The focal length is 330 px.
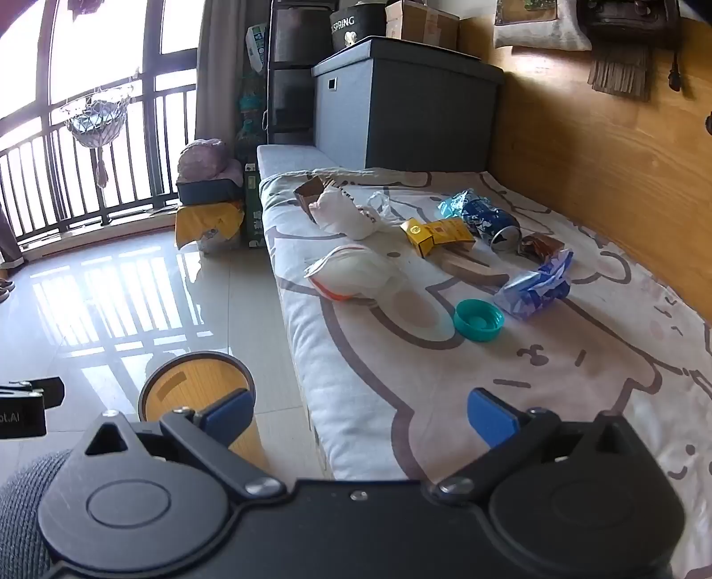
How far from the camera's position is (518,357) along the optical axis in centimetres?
27.8

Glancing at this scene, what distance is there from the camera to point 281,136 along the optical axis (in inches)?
49.56

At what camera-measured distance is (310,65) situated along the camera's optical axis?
108.5cm

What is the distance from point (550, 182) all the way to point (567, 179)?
5.1cm

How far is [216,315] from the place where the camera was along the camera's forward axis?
1.162 metres

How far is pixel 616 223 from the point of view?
0.488m

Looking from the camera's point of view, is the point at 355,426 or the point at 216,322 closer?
the point at 355,426

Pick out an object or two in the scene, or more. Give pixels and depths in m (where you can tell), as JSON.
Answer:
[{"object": "crumpled blue plastic wrapper", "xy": [534, 285], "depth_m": 0.300}, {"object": "brown torn carton", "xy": [309, 196]}, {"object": "white knotted bag", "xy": [345, 214], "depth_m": 0.398}, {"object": "crushed blue can", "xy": [491, 222], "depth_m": 0.432}, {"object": "yellow cardboard box", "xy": [438, 235], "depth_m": 0.427}, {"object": "teal round plastic cap", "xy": [479, 320], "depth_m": 0.312}]

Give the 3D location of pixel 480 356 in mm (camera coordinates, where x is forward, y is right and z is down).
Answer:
(276, 102, 40)

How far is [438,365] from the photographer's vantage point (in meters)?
0.262

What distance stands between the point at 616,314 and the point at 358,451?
381 mm

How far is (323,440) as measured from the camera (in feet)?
0.698

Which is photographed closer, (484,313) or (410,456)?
(410,456)

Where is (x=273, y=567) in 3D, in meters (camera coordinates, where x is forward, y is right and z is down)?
(0.037, -0.013, 0.038)

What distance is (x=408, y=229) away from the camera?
16.87 inches

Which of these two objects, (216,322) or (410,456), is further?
(216,322)

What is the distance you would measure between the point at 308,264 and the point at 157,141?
1.970 meters

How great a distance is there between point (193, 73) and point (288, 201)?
170.0 centimetres
